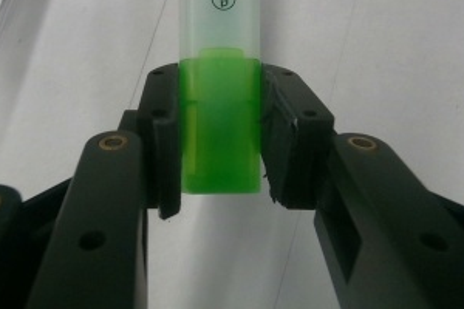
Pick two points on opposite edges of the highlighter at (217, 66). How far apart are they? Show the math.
Actual size ≈ 2.2 cm
Edge pixels: (178, 66), (260, 66)
Size in pixels = 260 − 178 = 82 px
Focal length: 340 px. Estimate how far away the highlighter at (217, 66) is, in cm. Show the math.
Depth = focal length × actual size / size in pixels = 340 × 2.2 / 82 = 9.1 cm
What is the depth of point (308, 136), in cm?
7.7
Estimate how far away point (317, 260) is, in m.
0.150
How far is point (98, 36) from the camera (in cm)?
17.4
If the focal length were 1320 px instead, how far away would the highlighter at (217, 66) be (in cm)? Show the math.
Depth = focal length × actual size / size in pixels = 1320 × 2.2 / 82 = 35.4 cm
